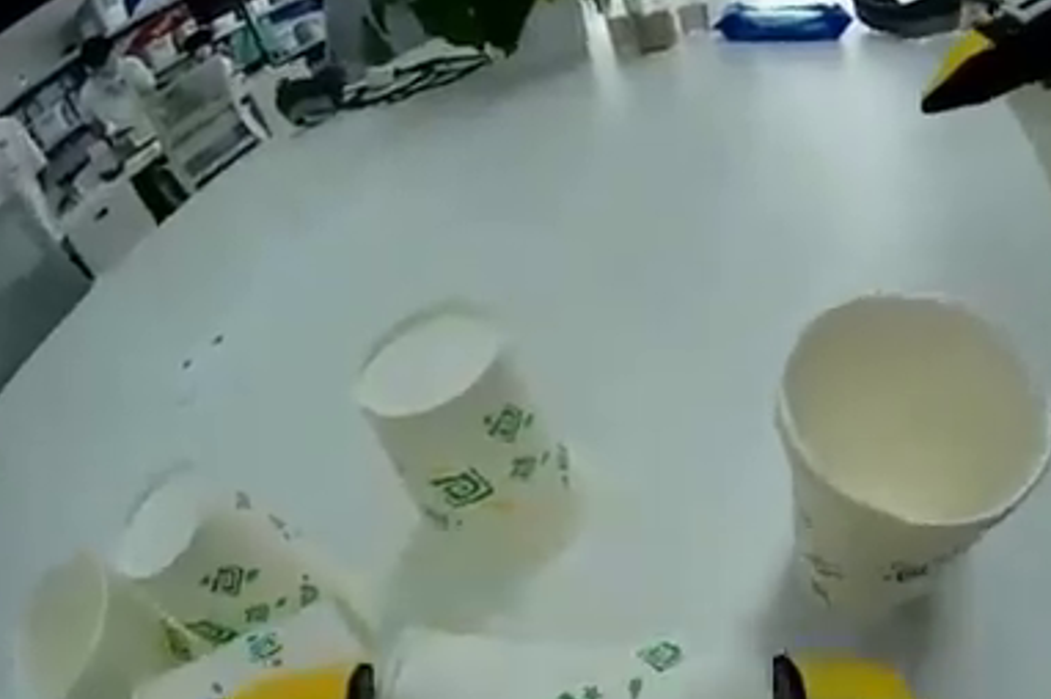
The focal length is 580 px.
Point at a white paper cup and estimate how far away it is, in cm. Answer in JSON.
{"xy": [477, 455], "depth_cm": 18.4}
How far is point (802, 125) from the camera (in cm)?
42.4
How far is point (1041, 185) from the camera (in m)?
0.299
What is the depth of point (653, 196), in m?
0.389
